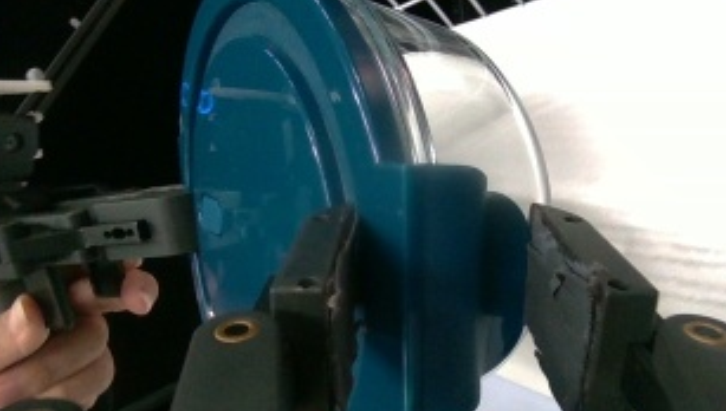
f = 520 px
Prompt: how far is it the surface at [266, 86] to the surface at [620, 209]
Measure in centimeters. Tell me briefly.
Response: Straight-line distance, the surface at [266, 86] to the surface at [620, 209]: 29.6 centimeters.

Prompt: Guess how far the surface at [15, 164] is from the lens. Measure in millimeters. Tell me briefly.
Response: The depth of the surface at [15, 164] is 261 millimeters.

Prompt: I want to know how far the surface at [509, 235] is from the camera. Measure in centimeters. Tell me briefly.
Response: The depth of the surface at [509, 235] is 12.0 centimeters.

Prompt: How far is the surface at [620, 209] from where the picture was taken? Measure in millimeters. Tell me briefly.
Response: From the lens, the surface at [620, 209] is about 368 millimeters away.

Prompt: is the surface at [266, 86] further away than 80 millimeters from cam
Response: Yes

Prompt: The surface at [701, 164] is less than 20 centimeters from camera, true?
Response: No

